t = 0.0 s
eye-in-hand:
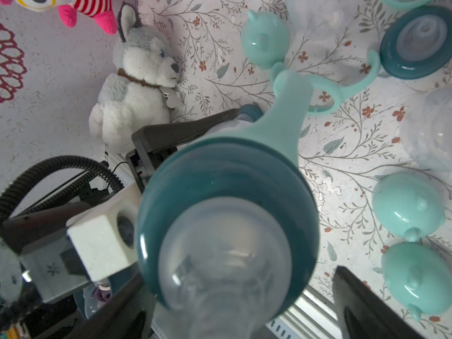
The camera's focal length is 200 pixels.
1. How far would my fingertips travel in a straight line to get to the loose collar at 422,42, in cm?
26.8
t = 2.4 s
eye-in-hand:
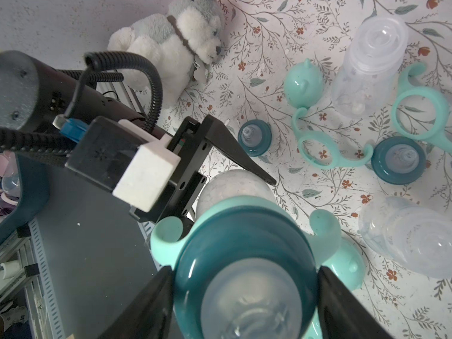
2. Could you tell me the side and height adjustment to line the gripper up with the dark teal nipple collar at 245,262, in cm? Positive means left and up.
(0.0, 2.3)
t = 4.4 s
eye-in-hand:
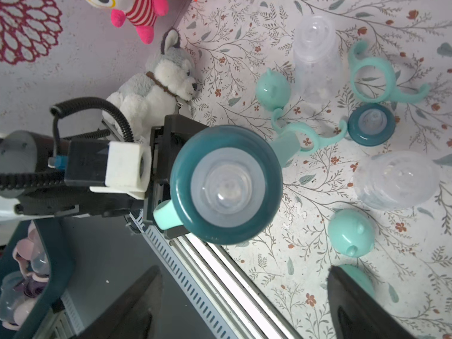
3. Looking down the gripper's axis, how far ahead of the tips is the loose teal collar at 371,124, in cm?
24.5
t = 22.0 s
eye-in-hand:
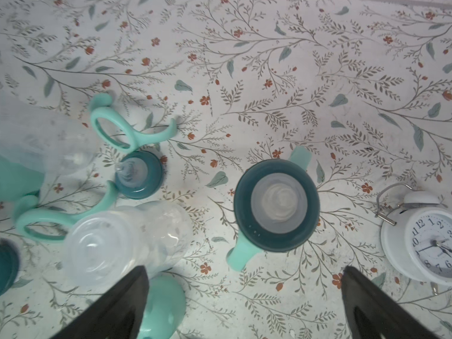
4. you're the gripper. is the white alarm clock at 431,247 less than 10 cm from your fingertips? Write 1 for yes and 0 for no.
0
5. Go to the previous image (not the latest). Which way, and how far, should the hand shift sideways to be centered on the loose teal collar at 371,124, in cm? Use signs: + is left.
-19.5
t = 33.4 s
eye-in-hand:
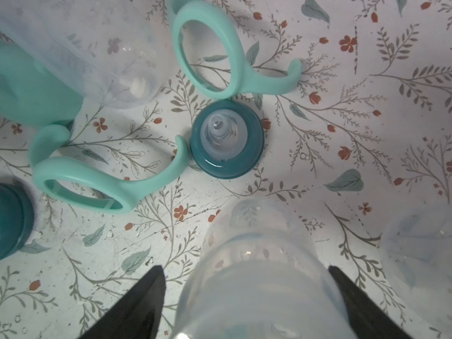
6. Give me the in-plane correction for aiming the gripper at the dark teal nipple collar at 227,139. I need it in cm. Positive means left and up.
(1.6, 3.3)
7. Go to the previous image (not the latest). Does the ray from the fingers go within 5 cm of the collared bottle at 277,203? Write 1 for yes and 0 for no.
1
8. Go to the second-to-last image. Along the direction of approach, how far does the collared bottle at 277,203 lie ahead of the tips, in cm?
4.9
